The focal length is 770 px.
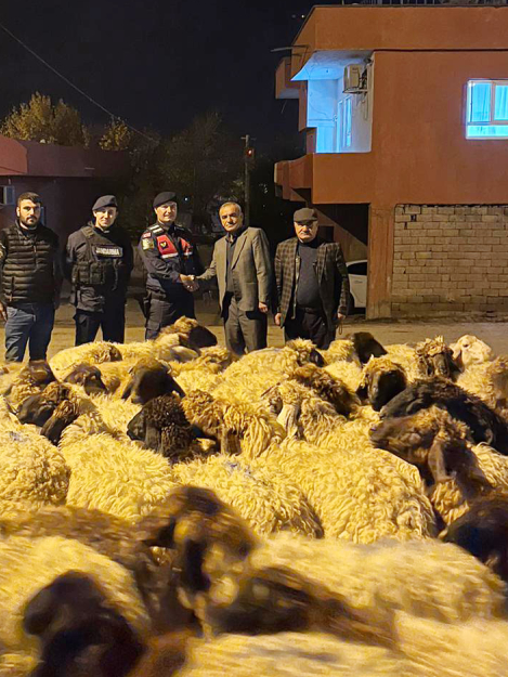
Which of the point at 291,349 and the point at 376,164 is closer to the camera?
the point at 291,349

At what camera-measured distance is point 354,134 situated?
63.6 feet

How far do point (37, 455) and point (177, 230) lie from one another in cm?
411

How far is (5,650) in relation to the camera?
1.99m

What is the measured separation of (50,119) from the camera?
179 feet

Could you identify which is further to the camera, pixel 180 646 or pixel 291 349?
pixel 291 349

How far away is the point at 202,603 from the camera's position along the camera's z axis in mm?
2294

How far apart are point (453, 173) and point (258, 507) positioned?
13.6m

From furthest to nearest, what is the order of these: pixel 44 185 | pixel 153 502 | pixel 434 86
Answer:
pixel 44 185 → pixel 434 86 → pixel 153 502

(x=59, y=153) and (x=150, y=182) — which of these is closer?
(x=59, y=153)

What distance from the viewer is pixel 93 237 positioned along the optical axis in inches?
273

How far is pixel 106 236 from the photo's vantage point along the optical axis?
23.0ft

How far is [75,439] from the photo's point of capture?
3554mm

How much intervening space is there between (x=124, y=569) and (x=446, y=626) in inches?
37.1

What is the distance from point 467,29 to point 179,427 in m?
13.8

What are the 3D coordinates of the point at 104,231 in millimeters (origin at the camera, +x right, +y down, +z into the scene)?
(-1395, -1001, 7005)

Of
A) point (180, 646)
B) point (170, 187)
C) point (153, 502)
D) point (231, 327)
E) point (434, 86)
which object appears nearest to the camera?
point (180, 646)

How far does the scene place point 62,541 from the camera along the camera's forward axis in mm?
2563

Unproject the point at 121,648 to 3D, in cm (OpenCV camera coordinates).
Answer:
(-33, 76, 195)

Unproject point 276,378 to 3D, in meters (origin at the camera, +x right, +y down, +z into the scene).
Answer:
(0.12, 0.22, 4.37)

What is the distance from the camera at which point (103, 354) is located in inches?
201

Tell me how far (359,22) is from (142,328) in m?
7.52

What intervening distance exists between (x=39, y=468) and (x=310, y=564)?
1.25 metres
